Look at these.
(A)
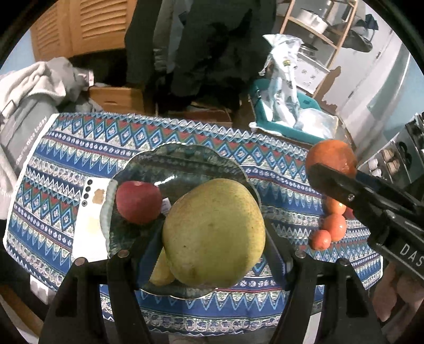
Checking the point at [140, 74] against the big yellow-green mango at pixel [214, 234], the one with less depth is the big yellow-green mango at pixel [214, 234].
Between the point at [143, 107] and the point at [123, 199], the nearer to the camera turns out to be the point at [123, 199].
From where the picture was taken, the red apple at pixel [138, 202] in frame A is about 208 mm away.
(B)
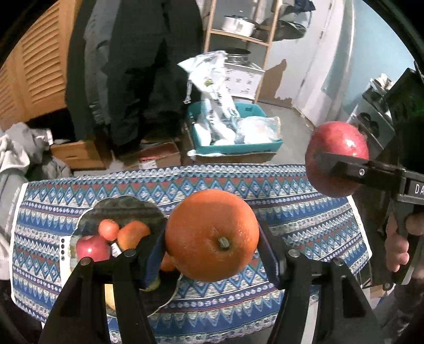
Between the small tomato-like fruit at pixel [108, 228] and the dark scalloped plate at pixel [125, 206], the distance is 60 mm.
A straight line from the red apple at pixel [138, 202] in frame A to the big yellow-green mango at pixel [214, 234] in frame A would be 164 mm long.
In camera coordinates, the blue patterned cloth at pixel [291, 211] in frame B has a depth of 407 mm.
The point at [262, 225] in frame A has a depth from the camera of 90 mm.
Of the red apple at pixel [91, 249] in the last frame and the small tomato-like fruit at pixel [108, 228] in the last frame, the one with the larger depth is the small tomato-like fruit.
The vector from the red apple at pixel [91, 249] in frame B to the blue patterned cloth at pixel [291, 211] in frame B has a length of 482 mm.
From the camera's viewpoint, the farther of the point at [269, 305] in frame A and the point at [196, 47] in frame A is the point at [196, 47] in frame A.
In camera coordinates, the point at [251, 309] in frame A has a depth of 189 mm.
